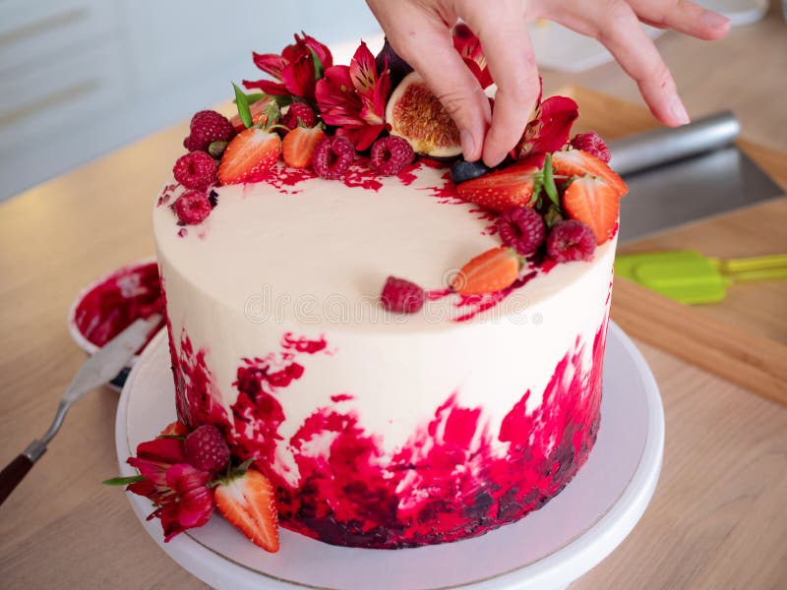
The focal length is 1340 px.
depth from camera for the strawberry at pixel column 504, row 186
Reply in plain English. From the viewpoint of this photo, the strawberry at pixel column 504, row 186 is 56.7cm away.
depth from camera for the small bowl with red sauce
Reply in plain English. From the viewpoint of this photo, the small bowl with red sauce is 74.2cm away.
depth from camera for the raspberry at pixel column 208, row 131
Reply in plain English. From the viewpoint of this photo, the raspberry at pixel column 208, row 131 is 62.1cm away.
depth from camera for the fig half
Reply in plain English. From the viewpoint of this photo, the fig half is 61.8cm away.
depth from camera for the surface at column 222, row 468
Reply in plain English. From the viewpoint of this photo, the surface at column 222, row 468 is 56.7cm away.
